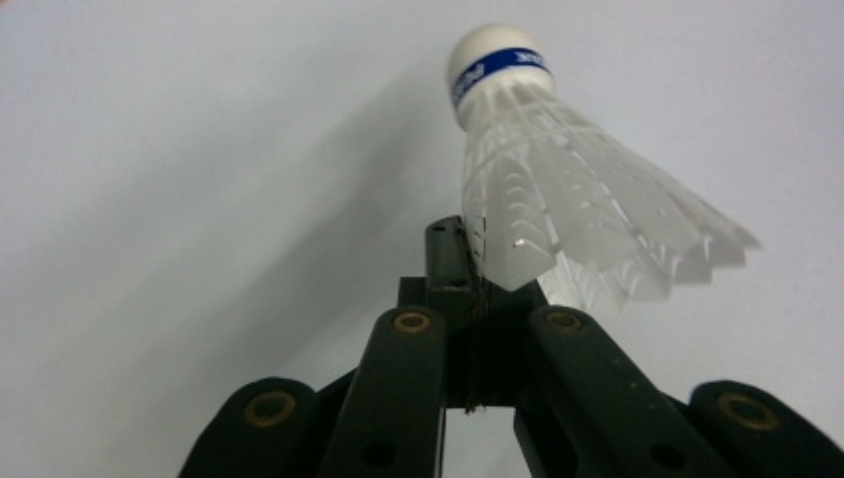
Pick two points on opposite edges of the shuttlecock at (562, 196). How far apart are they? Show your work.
Physical span ≈ 4.1 cm
Opposite edges: (490, 279), (614, 139)
Span in the image = sqrt((614 - 490)^2 + (279 - 139)^2) = 187 px
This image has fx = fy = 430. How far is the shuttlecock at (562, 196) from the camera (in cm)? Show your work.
Depth = focal length * physical span / span in the image = 430 * 4.1 / 187 = 9.4 cm
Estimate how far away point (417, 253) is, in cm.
16.4
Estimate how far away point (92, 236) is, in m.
0.15
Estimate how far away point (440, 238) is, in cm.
11.3
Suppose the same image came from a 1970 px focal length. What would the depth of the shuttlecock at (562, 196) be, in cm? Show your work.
Depth = focal length * physical span / span in the image = 1970 * 4.1 / 187 = 43.2 cm
